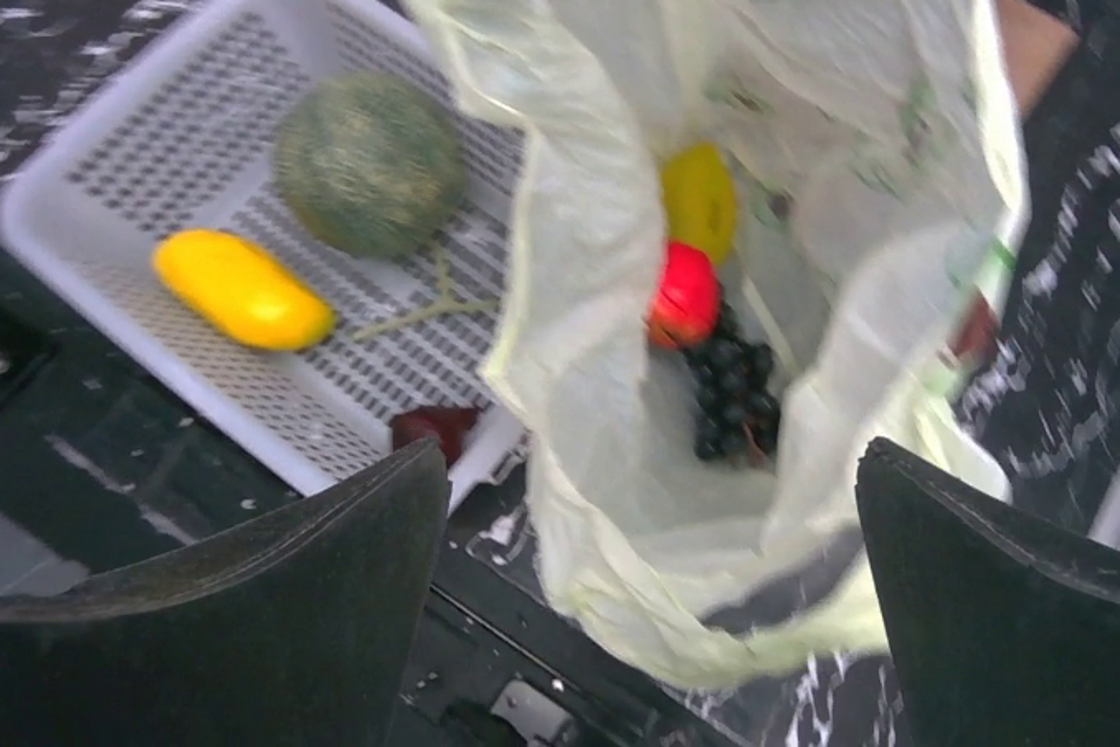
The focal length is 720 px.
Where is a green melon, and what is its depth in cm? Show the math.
Location: (369, 164)
Endpoints: (307, 230), (434, 102)
Size in the image = √((434 - 307)² + (230 - 102)²) = 180 px
Actual size ≈ 11.6 cm
Depth = focal length × actual size / size in the image = 720 × 11.6 / 180 = 46.4 cm
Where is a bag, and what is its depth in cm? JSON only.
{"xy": [666, 40], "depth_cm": 37.0}
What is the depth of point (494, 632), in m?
0.477
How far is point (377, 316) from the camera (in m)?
0.523
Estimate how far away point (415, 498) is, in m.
0.126
